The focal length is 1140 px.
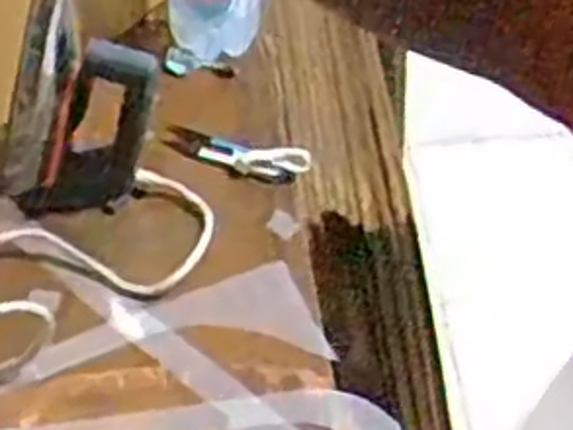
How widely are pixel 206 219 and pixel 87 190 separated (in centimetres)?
10.5

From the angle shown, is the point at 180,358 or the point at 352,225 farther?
the point at 352,225

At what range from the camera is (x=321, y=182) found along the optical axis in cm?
100.2

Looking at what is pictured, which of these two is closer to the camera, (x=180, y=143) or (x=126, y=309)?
(x=126, y=309)

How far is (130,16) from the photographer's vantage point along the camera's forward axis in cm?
112.0

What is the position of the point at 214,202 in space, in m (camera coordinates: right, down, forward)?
(-0.062, -0.011, 0.981)

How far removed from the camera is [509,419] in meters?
1.643

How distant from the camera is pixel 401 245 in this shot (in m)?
1.005

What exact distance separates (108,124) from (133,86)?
42 mm

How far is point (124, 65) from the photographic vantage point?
924mm

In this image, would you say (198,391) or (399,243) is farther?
(399,243)

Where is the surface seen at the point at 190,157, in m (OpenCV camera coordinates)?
(-0.084, -0.051, 1.011)

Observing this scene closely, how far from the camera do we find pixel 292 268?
96.6 cm

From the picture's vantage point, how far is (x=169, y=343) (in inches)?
34.57

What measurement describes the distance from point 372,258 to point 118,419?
0.903 feet

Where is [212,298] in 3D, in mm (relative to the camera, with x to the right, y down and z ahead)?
(-60, 67, 928)

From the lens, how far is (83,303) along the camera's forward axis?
2.975 feet

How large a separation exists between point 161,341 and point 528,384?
0.873m

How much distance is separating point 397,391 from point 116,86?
1.219ft

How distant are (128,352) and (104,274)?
88 millimetres

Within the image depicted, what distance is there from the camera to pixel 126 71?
0.928 metres
